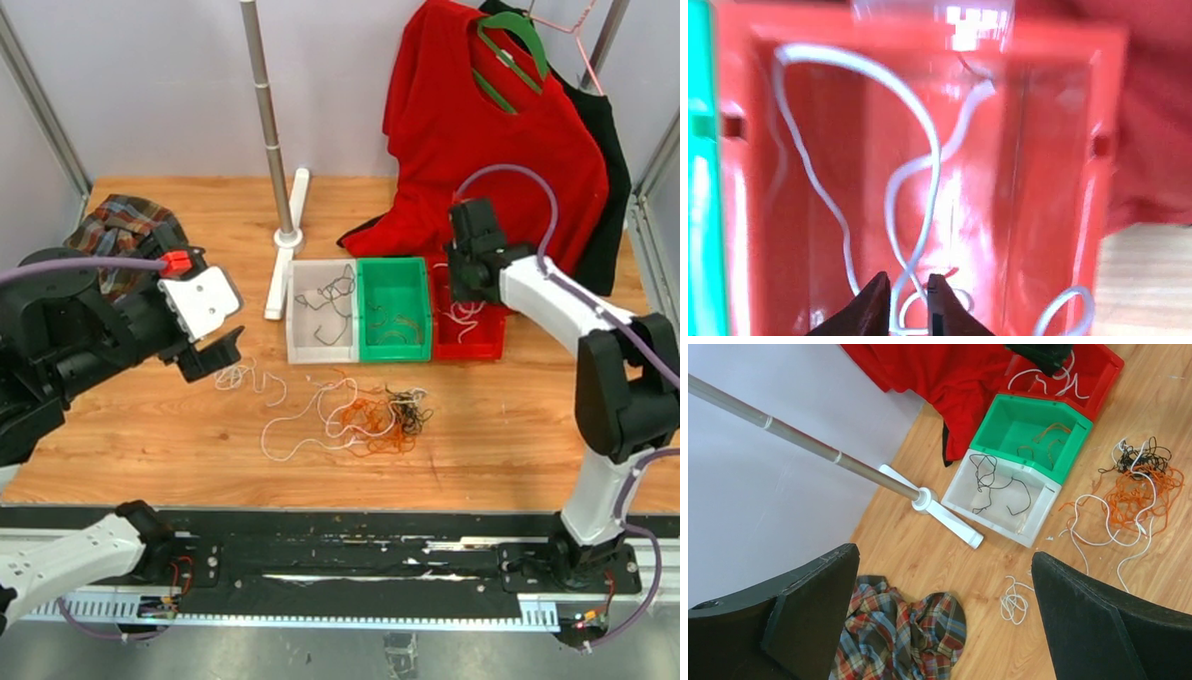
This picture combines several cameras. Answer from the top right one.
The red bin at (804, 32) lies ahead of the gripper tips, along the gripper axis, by 0.040 m.
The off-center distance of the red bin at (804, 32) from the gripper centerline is 0.029 m to the left.
